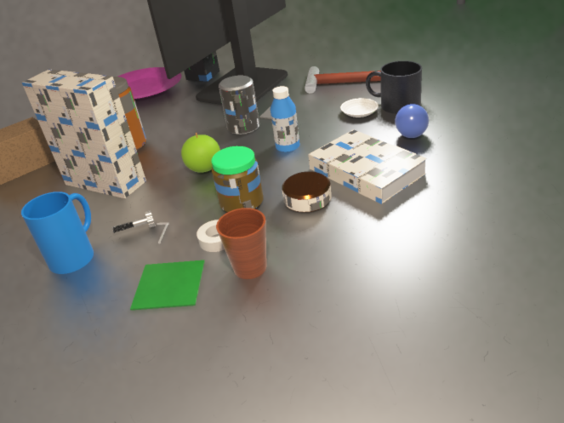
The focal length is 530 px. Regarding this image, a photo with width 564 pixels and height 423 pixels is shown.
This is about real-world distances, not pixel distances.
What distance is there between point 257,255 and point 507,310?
0.35m

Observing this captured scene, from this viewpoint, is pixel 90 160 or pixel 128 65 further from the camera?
pixel 128 65

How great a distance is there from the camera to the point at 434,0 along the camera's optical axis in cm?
181.7

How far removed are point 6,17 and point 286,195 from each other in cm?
201.7

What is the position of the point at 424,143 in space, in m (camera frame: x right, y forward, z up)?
(0.285, 1.050, 0.136)

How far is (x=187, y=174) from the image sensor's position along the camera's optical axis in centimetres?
106.1

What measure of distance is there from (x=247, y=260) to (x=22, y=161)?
0.64 metres

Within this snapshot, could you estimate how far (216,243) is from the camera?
846mm

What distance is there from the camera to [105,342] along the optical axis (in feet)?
2.39

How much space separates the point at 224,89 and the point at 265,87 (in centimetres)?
25.2

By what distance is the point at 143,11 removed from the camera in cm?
214.0

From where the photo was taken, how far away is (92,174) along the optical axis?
1.02 meters

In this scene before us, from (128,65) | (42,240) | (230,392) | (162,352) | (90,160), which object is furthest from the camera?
(128,65)

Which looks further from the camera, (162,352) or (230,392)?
(162,352)

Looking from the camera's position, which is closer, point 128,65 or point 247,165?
point 247,165

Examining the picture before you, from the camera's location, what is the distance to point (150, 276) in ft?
2.70

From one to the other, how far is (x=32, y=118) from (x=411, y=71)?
83.9 cm

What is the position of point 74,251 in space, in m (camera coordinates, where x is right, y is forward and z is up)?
(-0.326, 0.844, -0.063)

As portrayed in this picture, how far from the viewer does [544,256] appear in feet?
2.47

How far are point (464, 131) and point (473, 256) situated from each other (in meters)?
0.39

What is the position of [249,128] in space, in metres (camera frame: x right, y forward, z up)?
(-0.071, 1.165, 0.183)

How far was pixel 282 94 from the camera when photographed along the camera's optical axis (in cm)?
102.6

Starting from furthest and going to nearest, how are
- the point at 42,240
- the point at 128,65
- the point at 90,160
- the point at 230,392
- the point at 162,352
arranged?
the point at 128,65 > the point at 90,160 > the point at 42,240 > the point at 162,352 > the point at 230,392
